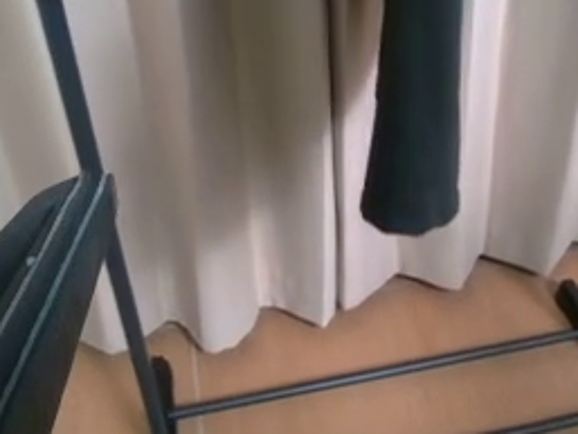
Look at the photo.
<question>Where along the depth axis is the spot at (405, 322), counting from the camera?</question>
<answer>53.2in from the camera.</answer>
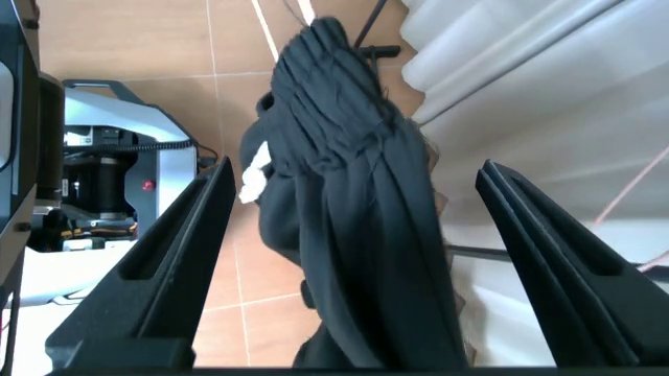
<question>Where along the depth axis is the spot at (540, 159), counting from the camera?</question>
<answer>33.1in from the camera.</answer>
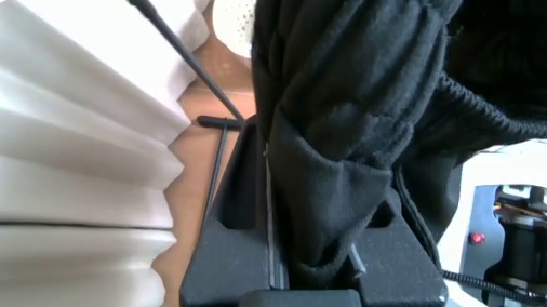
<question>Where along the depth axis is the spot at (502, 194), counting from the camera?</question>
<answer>38.7in from the camera.</answer>
